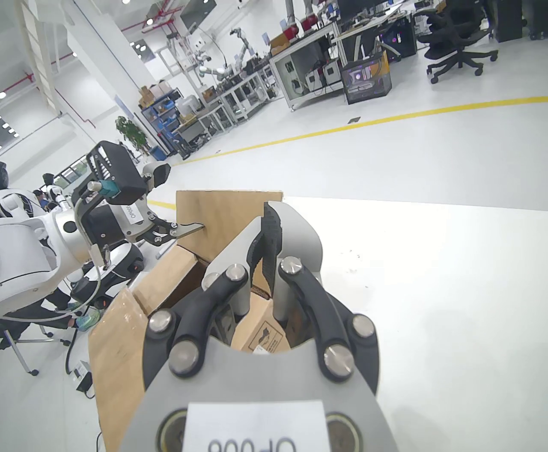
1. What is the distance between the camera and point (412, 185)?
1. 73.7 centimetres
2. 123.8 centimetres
2
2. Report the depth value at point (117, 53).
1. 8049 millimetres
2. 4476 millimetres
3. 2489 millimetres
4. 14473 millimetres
2
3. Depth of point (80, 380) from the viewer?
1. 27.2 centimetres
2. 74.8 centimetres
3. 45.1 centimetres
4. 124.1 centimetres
4
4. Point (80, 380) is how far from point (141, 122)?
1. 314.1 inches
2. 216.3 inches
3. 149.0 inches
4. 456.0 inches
2
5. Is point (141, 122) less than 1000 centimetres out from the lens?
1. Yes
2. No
1
